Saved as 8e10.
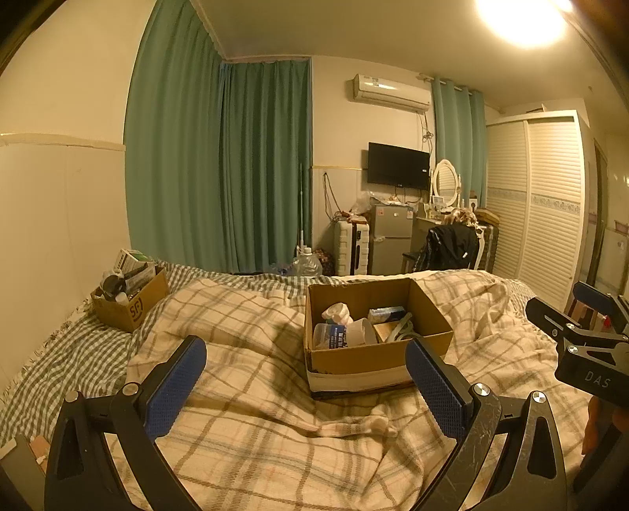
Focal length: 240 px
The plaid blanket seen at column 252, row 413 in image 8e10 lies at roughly 23.3 cm from the camera.
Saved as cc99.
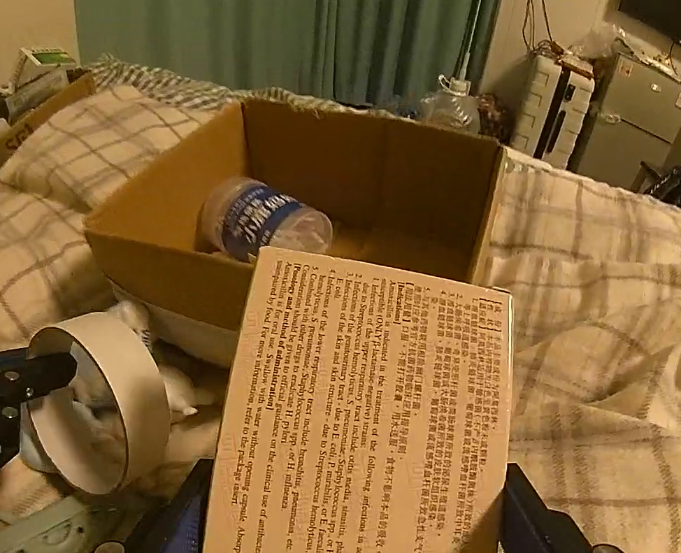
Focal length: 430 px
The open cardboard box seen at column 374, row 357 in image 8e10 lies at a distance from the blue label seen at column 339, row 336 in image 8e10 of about 10.2 cm.
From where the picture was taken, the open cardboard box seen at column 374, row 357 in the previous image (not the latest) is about 29.7 cm away.
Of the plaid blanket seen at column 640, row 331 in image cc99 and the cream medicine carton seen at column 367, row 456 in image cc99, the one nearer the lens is the cream medicine carton.
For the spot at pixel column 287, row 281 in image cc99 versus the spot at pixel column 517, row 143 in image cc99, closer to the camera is the spot at pixel column 287, row 281 in image cc99.
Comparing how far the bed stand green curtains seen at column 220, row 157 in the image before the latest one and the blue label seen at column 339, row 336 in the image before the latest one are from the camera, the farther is the bed stand green curtains.
